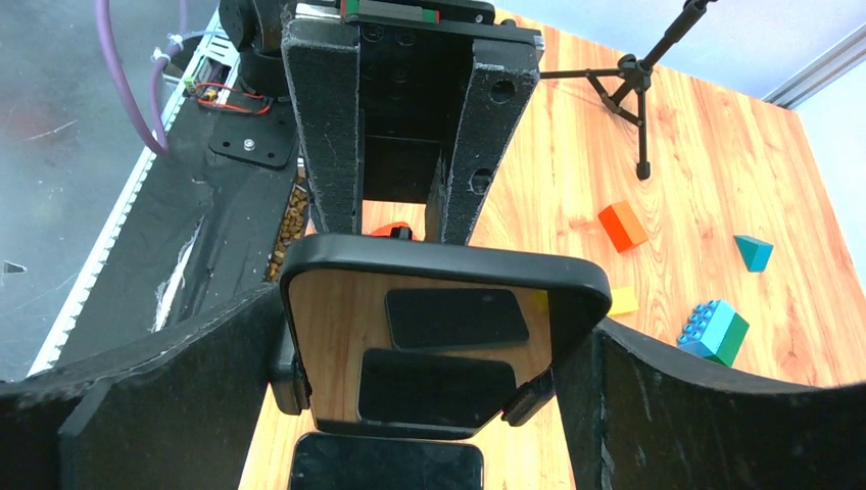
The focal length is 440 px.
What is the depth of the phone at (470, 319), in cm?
10.0
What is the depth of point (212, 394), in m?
0.102
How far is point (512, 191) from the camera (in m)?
0.477
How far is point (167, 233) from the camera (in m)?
0.355
